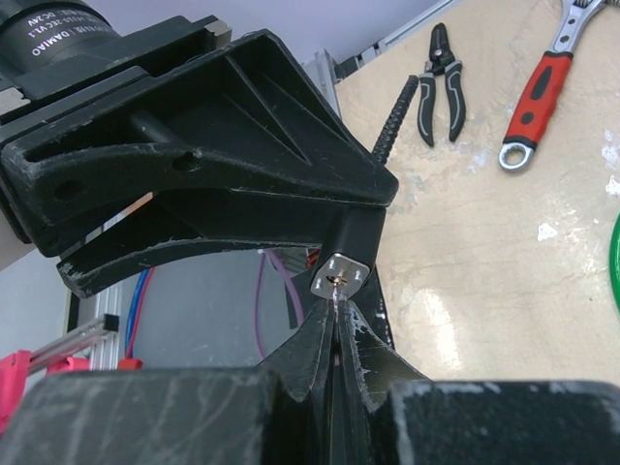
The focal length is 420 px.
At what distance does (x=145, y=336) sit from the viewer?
0.70 meters

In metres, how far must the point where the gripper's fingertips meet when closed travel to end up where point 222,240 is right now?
0.06

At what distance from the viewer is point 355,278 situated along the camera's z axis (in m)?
0.15

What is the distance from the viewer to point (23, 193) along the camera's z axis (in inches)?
4.59

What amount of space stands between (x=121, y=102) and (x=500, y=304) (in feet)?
1.19

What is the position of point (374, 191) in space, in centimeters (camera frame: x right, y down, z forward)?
(2.5, -1.6, 15.8)

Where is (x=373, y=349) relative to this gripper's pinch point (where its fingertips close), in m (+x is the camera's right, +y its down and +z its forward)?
(0.004, -0.002, -0.054)

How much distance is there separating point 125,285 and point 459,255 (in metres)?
0.61

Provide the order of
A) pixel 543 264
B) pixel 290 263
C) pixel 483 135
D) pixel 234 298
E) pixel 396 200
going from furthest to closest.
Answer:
1. pixel 234 298
2. pixel 290 263
3. pixel 396 200
4. pixel 483 135
5. pixel 543 264

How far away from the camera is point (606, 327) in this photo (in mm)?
323

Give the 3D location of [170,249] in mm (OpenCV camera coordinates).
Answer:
(-56, 7, 174)

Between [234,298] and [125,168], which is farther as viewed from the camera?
[234,298]

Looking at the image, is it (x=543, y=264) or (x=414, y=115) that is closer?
(x=543, y=264)

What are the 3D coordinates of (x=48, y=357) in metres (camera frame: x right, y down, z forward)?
(-0.498, 0.241, 0.836)

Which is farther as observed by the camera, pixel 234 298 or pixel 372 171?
pixel 234 298

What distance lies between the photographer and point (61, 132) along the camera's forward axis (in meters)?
0.12

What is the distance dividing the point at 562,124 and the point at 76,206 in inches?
16.93

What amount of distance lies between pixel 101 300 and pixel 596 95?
84.5 cm

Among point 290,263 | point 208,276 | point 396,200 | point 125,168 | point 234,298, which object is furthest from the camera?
point 208,276

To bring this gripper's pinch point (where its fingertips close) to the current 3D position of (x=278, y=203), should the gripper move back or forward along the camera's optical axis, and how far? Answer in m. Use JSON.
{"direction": "forward", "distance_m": 0.043}

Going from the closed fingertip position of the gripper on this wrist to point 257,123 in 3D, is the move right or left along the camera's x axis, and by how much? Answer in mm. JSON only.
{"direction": "left", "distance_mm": 29}

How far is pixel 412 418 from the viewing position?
1.20 inches

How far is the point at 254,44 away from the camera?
0.515 feet

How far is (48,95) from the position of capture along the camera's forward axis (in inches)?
4.85

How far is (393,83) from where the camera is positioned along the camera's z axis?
0.56 metres

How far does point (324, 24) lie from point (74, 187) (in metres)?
0.59

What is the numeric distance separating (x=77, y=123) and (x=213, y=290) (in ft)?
1.75
